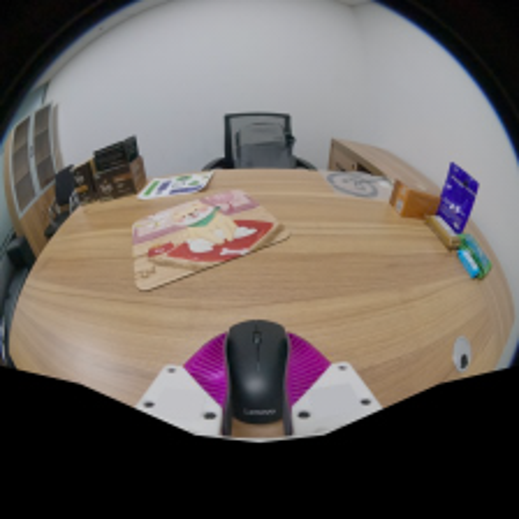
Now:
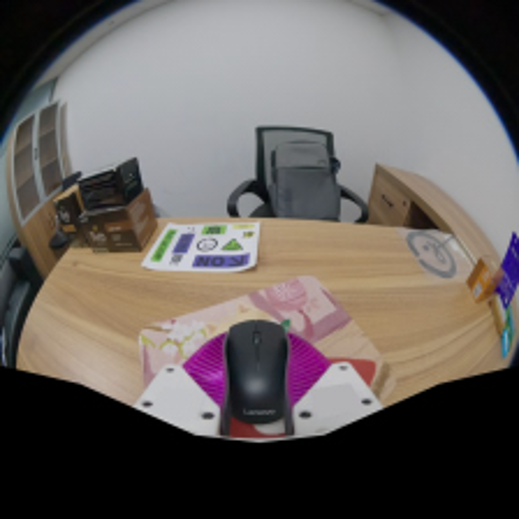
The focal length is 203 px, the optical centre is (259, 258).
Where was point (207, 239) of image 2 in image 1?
[178, 182]
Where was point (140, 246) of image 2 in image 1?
[135, 190]
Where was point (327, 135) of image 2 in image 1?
[286, 117]
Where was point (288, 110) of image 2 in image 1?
[254, 98]
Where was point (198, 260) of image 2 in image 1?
[172, 191]
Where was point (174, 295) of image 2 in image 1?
[157, 206]
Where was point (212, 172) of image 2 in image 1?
[189, 156]
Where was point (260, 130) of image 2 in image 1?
[228, 117]
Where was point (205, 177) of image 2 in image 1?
[183, 161]
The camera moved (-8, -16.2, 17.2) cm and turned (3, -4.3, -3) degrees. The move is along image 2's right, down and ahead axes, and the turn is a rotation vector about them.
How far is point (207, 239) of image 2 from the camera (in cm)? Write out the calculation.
Same point in image 1: (178, 182)
Lens distortion: too large to triangulate
Estimated depth ≈ 36.6 cm
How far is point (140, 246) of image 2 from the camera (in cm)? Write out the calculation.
Same point in image 1: (135, 190)
Lens distortion: too large to triangulate
Estimated depth ≈ 33.2 cm
